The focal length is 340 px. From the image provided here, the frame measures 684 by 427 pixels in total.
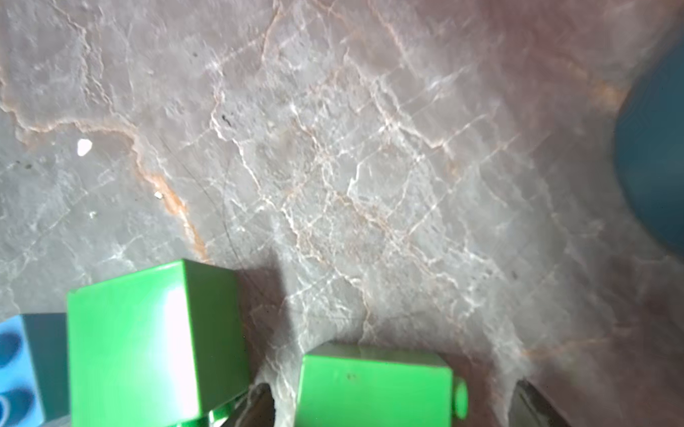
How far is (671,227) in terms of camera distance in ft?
0.31

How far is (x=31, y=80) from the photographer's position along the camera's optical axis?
0.16 metres

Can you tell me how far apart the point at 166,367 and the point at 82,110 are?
115 mm

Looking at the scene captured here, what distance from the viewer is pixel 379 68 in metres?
0.14

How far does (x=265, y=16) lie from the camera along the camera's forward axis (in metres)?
0.15

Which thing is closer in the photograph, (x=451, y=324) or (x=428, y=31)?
(x=451, y=324)

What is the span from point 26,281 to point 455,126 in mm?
168

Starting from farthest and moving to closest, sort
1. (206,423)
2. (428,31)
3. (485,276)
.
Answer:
(428,31) > (485,276) > (206,423)

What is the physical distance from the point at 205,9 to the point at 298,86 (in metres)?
0.06

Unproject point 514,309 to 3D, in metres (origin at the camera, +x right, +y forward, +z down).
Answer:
(0.061, 0.112, 0.031)

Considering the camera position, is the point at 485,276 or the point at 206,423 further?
the point at 485,276

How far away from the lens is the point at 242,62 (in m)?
0.15

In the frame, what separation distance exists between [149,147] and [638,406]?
0.648 feet

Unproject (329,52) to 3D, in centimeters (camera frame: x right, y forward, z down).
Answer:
(-0.4, 14.6, -6.4)

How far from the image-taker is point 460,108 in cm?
13.2

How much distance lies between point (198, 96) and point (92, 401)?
0.344 ft

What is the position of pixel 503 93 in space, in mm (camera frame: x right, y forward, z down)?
(67, 131, -46)

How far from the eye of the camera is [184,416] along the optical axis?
0.09 m

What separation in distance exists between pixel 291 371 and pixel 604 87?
159 mm

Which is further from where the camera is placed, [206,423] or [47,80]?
[47,80]

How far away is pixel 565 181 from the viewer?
12.0 cm

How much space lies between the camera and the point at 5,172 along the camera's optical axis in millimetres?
152

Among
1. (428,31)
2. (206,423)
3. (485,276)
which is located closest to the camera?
(206,423)
